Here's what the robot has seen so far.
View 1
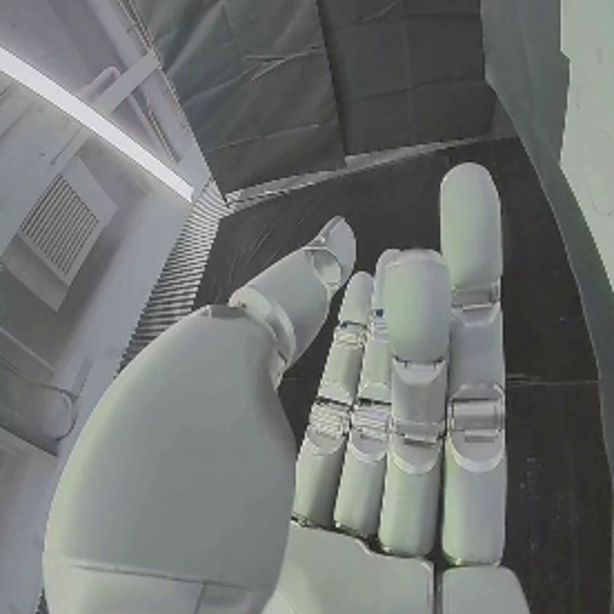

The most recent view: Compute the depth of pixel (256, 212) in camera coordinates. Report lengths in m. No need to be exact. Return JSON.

{"value_m": 1.5}

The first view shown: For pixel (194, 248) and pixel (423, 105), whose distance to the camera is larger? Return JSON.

{"value": "pixel (194, 248)"}

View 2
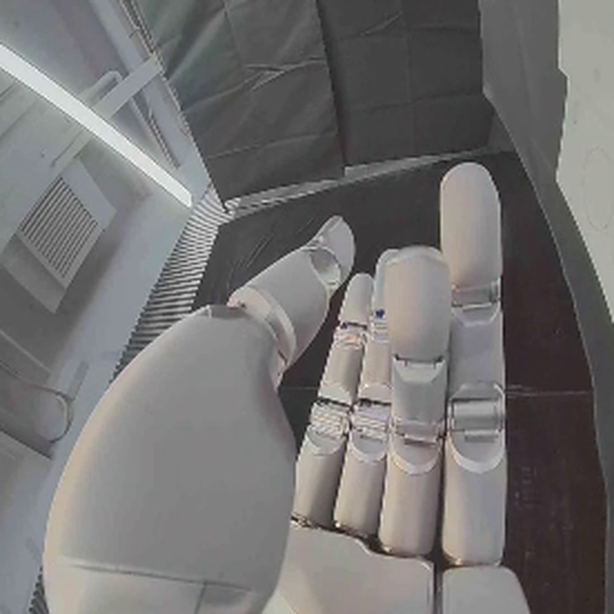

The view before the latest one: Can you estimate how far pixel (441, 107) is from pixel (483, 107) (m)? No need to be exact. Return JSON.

{"value_m": 0.2}

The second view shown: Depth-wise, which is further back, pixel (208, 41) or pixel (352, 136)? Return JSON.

{"value": "pixel (352, 136)"}

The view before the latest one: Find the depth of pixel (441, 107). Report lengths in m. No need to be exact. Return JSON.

{"value_m": 1.2}

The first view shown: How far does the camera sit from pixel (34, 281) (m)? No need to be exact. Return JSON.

{"value_m": 1.3}

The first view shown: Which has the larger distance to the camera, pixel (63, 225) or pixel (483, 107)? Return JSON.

{"value": "pixel (63, 225)"}

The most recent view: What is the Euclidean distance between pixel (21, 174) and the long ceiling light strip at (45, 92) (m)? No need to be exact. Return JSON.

{"value_m": 0.5}

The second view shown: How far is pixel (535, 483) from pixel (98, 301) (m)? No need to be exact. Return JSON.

{"value_m": 2.2}

